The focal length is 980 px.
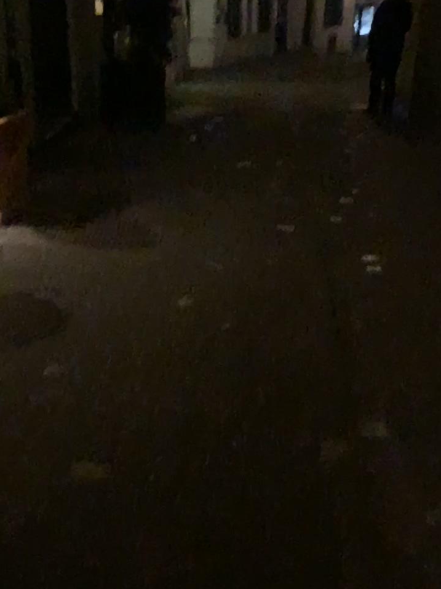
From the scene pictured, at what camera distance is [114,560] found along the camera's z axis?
7.84 feet

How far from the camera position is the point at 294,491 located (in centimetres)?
275

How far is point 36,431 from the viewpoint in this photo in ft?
10.0

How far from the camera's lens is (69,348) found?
3.76 metres

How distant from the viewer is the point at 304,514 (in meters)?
2.63

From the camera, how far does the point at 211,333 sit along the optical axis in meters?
3.94

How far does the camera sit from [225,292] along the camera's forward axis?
14.7 feet

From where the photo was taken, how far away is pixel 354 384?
3476 mm
